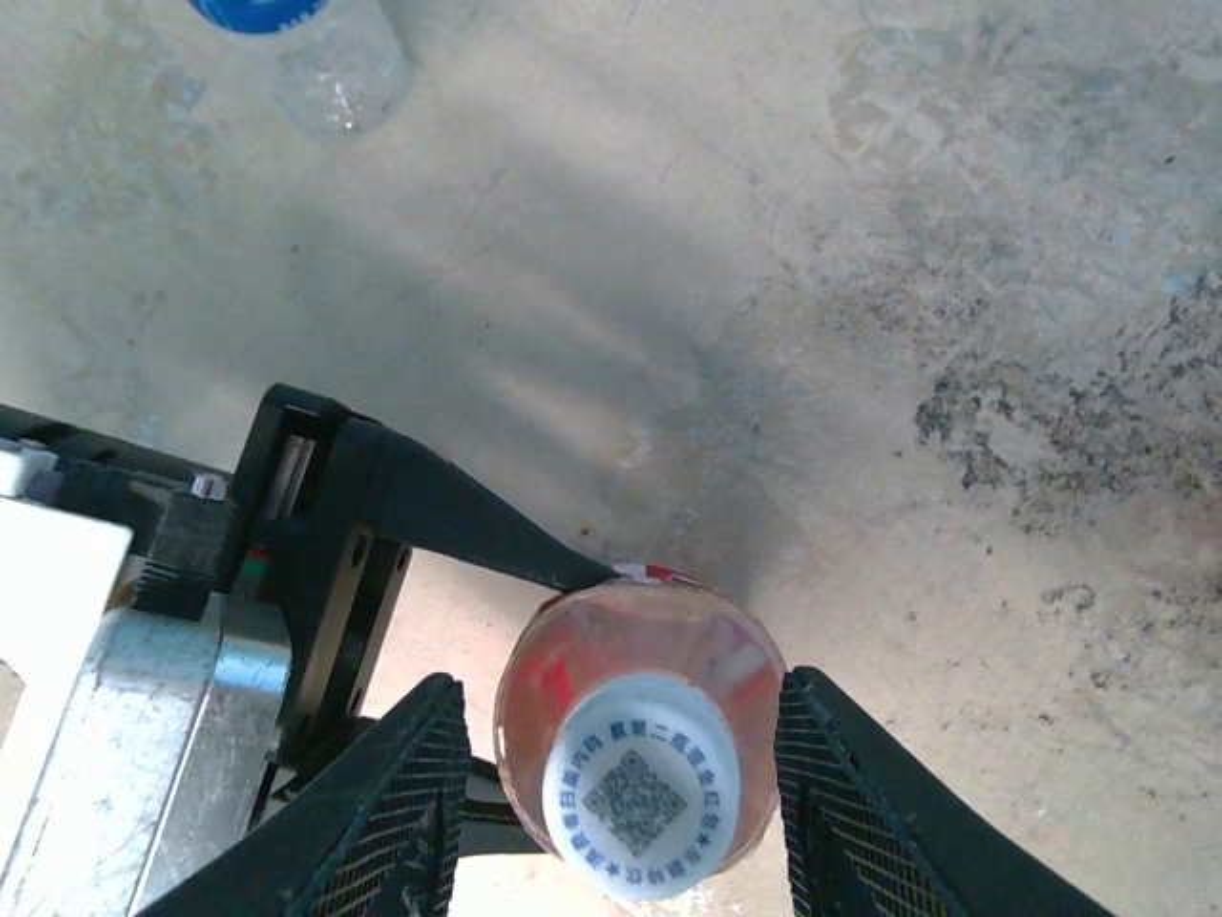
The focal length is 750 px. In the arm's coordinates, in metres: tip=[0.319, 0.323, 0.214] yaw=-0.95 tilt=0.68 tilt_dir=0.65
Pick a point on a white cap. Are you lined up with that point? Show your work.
White cap: at (642, 803)
Where the gripper would land if lowered straight down: (626, 693)
Gap right in the image ≈ 0.003 m
Gap up in the image ≈ -0.015 m
Image right, in the arm's axes = (cos(yaw), sin(yaw)) = (cos(-0.95), sin(-0.95)) = (0.582, -0.813)
Image up, in the arm's axes = (-sin(yaw), cos(yaw)) = (0.813, 0.582)
Move = gap right * image right + gap up * image up = 0.003 * (0.582, -0.813) + (-0.015) * (0.813, 0.582) = (-0.010, -0.011) m
Target = tip + move = (0.319, 0.323) + (-0.010, -0.011) = (0.309, 0.312) m
Distance to move = sqrt((-0.010)^2 + (-0.011)^2) = 0.015 m
Lined up (within 0.02 m)? 0.015 < 0.02, so yes
